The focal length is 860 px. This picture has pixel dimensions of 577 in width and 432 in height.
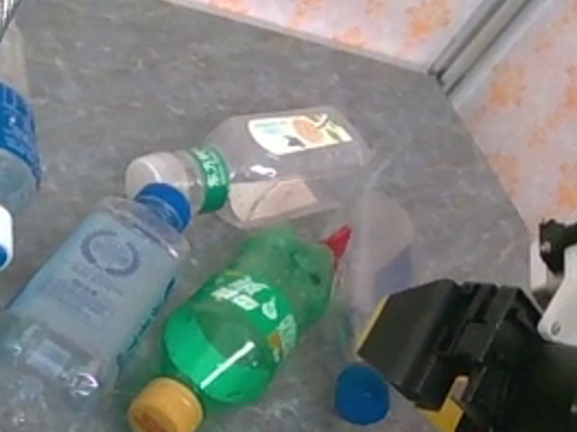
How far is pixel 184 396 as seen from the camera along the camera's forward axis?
15.05 inches

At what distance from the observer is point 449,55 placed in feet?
3.040

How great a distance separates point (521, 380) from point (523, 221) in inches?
16.59

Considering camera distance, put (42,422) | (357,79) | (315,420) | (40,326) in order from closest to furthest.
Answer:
(40,326) < (42,422) < (315,420) < (357,79)

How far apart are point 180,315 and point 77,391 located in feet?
0.281

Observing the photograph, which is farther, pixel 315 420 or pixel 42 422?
pixel 315 420

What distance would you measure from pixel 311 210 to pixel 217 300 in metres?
0.169

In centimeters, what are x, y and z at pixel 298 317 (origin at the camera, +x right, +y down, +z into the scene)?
(0.5, 5.3, 44.5)

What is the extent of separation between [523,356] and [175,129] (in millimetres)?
300

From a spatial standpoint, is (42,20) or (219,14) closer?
(42,20)

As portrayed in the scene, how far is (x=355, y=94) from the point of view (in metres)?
0.767

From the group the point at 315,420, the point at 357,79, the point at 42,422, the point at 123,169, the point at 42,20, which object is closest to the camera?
the point at 42,422

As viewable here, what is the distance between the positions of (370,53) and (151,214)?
497 mm

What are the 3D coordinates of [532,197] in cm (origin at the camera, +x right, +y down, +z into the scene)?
(24.4, -1.8, 86.0)

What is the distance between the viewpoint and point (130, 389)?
42.6cm

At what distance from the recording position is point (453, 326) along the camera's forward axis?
1.322 feet

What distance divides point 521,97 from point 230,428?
1.852 ft

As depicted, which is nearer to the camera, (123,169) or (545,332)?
(545,332)

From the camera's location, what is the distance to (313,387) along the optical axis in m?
0.496

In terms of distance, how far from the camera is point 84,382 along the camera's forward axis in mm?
349

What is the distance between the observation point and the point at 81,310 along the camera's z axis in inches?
14.54

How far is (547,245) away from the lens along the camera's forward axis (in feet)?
1.379

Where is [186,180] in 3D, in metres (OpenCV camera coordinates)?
(-0.058, -0.020, 0.495)
